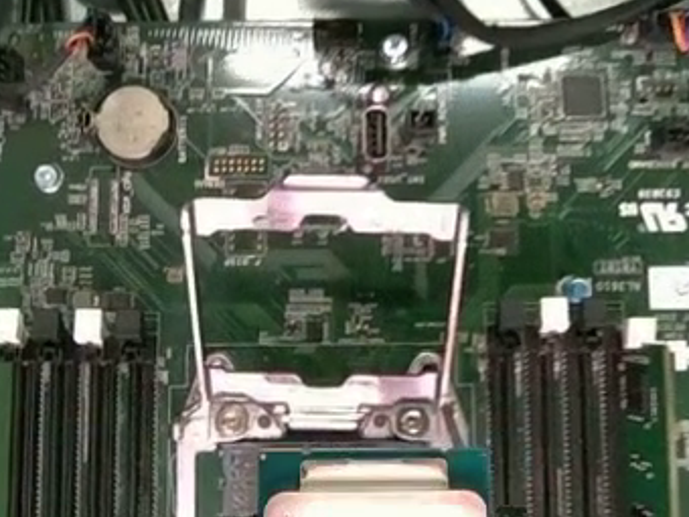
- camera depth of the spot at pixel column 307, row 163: 0.218 meters
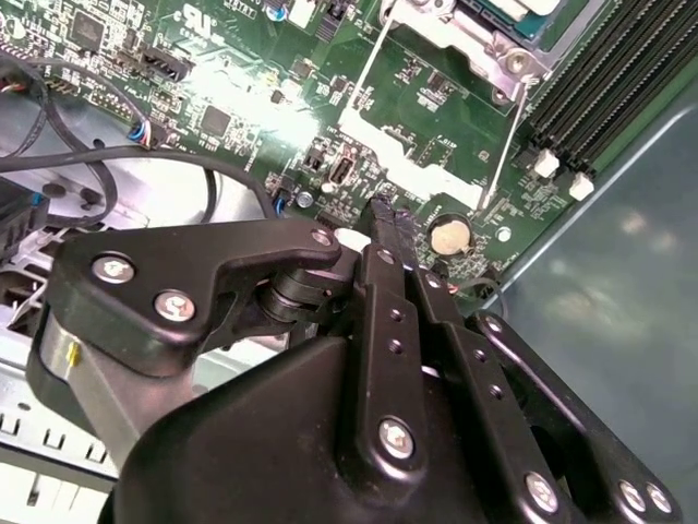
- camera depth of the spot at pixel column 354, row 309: 0.098 meters
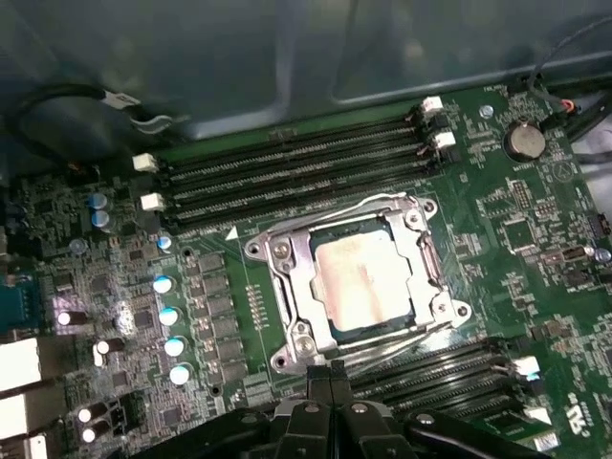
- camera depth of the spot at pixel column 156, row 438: 0.168 meters
